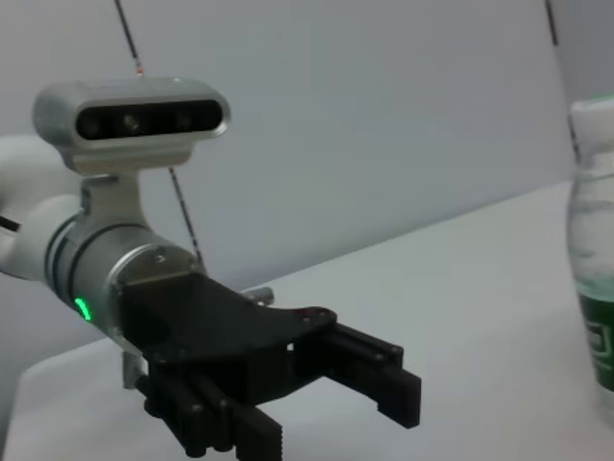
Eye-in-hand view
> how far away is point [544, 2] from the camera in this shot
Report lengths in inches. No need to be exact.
Maybe 35 inches.
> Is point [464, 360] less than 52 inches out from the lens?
Yes.
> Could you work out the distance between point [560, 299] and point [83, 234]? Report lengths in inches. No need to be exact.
Straight line: 15 inches.
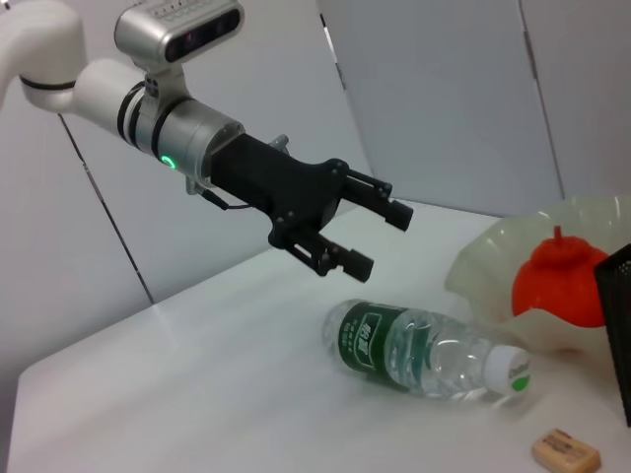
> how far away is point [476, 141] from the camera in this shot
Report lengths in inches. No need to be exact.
Maybe 28 inches.
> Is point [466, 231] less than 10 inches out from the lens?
No.
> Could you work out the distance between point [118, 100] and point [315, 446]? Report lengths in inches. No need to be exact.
Straight line: 12 inches.
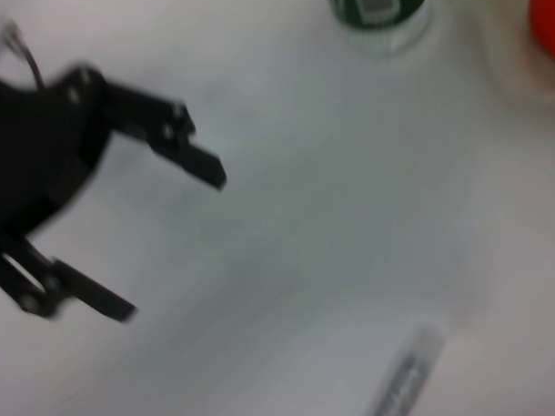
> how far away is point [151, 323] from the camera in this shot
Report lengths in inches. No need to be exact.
Maybe 13 inches.
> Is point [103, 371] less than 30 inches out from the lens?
Yes.
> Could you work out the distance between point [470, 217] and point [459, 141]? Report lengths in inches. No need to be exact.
Straight line: 2 inches.
